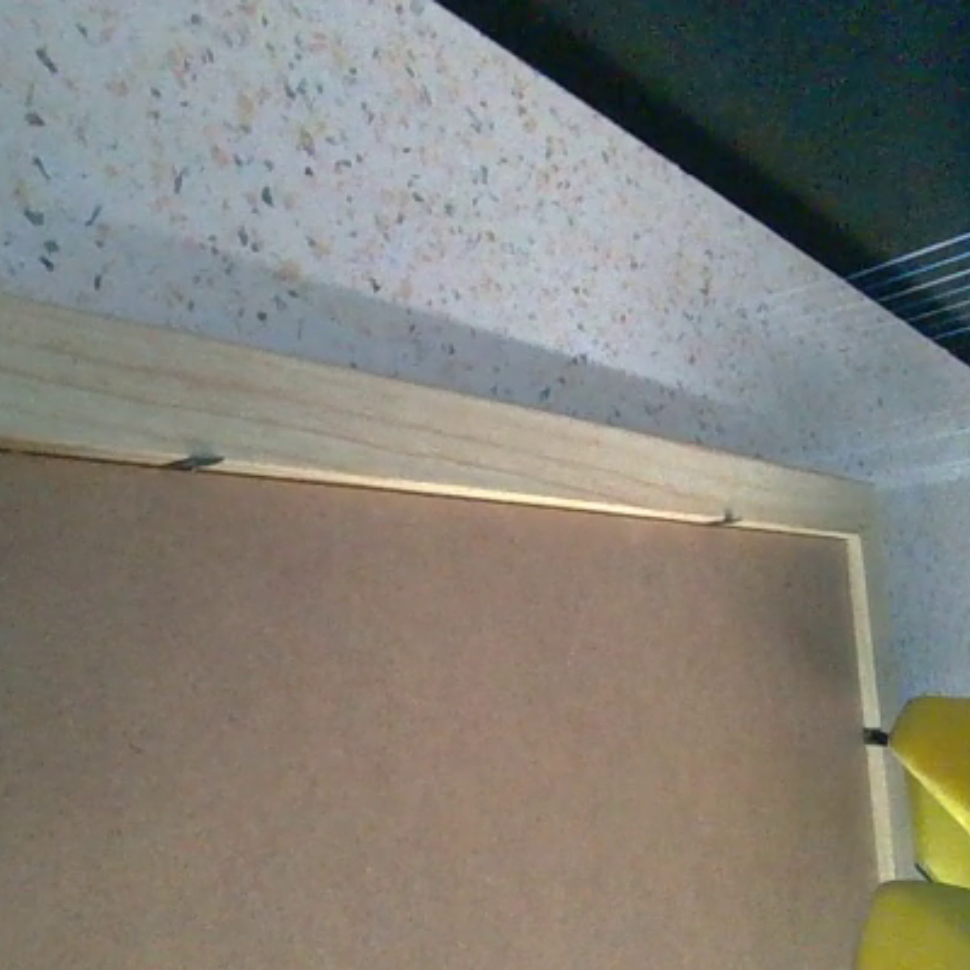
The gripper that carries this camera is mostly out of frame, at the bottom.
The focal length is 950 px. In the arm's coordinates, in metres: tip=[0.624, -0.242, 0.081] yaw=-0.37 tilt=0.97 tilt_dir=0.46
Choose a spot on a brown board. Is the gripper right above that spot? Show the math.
Brown board: at (333, 823)
Where the gripper would land: (154, 883)
Offset right in the image ≈ 0.031 m
Offset up in the image ≈ 0.007 m
Image right, in the arm's axes = (cos(yaw), sin(yaw)) = (cos(-0.37), sin(-0.37)) = (0.932, -0.362)
Image up, in the arm's axes = (-sin(yaw), cos(yaw)) = (0.362, 0.932)
Move = offset right * image right + offset up * image up = 0.031 * (0.932, -0.362) + 0.007 * (0.362, 0.932) = (0.031, -0.005) m
Goal = tip + move = (0.624, -0.242) + (0.031, -0.005) = (0.655, -0.247) m
Length of the move = sqrt(0.031^2 + (-0.005)^2) = 0.031 m
Lined up (within 0.02 m)? 0.031 >= 0.02, so no
